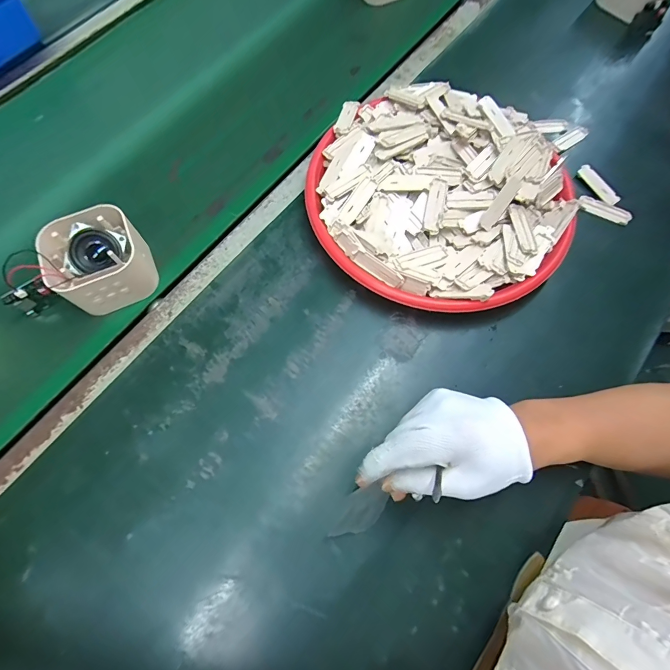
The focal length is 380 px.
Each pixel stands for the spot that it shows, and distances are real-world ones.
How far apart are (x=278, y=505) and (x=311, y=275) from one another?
0.234 metres

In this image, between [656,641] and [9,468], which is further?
[9,468]

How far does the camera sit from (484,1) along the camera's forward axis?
0.576 m

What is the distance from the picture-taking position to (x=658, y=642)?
0.654 ft

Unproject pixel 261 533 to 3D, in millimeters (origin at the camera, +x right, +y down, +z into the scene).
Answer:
(-64, 175, 333)

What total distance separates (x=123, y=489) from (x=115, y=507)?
0.050 ft

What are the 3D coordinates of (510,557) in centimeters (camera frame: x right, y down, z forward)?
(15.2, 19.2, 32.6)

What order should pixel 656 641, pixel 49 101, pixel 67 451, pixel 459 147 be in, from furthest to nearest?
pixel 49 101 → pixel 459 147 → pixel 67 451 → pixel 656 641

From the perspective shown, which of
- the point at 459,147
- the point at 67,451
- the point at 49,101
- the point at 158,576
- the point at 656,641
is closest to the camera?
the point at 656,641

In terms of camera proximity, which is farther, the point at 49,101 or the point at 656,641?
the point at 49,101

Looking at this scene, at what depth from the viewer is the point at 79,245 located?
1.283 ft

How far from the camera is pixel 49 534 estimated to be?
325 mm

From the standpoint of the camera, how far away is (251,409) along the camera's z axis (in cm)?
36.6

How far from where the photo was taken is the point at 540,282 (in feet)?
1.277

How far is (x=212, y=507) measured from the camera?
33.8cm

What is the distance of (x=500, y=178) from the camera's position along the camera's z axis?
0.405 m

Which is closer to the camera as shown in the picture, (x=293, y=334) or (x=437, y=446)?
(x=437, y=446)

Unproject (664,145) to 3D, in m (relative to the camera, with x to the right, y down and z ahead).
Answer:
(0.486, -0.279, 0.557)

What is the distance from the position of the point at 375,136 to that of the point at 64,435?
17.39 inches

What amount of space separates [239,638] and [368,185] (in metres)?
0.428

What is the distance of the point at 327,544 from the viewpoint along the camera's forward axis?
1.076ft

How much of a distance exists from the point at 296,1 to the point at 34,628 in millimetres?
828

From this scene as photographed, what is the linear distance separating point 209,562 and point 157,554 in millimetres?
46
